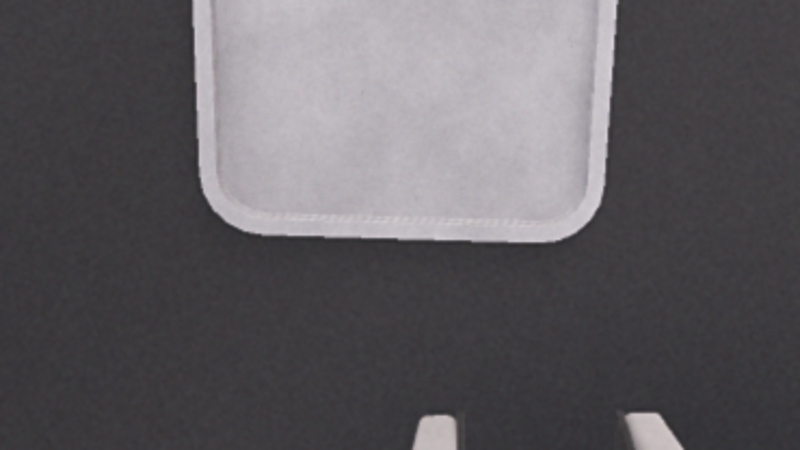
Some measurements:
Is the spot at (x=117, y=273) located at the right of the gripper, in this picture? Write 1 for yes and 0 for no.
0

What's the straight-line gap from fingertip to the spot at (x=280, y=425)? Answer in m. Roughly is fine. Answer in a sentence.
Measured from the fingertips, the spot at (x=280, y=425) is 0.35 metres away.

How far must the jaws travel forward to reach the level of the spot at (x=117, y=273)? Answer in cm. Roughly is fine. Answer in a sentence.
The approach-axis offset between the TCP and the spot at (x=117, y=273) is 29 centimetres.

